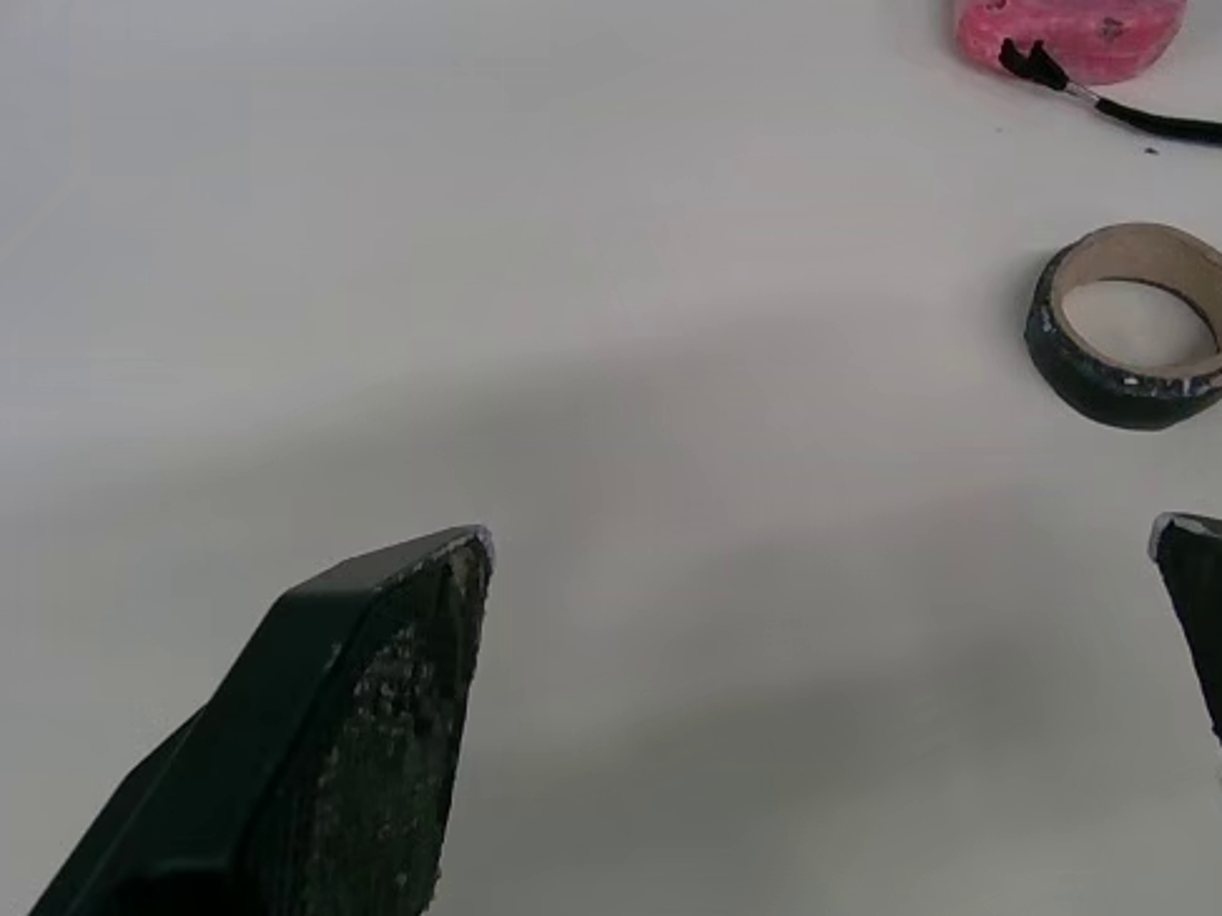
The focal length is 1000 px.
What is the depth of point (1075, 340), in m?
0.169
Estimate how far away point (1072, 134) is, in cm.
21.1
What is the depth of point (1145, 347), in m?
0.178
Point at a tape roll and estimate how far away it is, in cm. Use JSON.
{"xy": [1102, 387], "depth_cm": 16.8}
